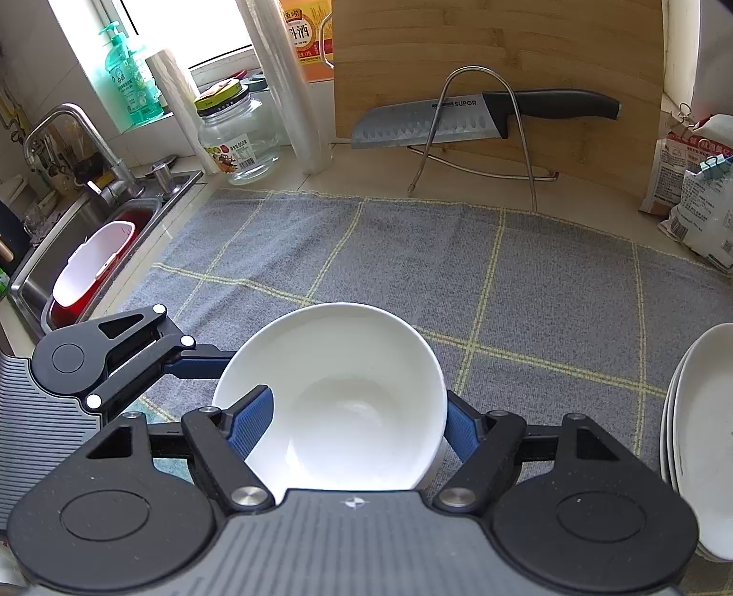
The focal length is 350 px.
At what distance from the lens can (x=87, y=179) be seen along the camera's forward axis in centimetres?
74.0

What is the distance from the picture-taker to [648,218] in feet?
0.987

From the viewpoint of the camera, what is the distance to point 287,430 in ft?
0.535

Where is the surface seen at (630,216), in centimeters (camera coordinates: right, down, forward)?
(29.7, -9.4, 30.8)

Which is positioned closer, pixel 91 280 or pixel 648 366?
pixel 648 366

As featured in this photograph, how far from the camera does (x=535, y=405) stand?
226 mm

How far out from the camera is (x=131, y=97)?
1.919 feet

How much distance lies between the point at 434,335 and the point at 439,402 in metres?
0.154

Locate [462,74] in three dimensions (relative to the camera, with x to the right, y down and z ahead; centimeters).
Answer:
(9.4, -21.9, 28.6)

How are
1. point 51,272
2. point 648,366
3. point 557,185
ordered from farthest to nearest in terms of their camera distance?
1. point 51,272
2. point 557,185
3. point 648,366

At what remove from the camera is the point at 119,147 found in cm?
71.0

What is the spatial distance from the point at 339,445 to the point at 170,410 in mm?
215

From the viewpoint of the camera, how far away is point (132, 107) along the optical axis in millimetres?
609

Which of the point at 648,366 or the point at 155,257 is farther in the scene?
the point at 155,257

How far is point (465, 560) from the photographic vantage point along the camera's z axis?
0.040 metres

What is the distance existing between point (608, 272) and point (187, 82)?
0.613 m

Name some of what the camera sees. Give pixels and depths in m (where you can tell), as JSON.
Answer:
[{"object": "grey checked cloth", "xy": [414, 252], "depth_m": 0.333}, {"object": "white bowl", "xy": [338, 394], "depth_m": 0.169}, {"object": "wire stand", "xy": [480, 128]}]

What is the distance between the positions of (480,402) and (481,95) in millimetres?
271
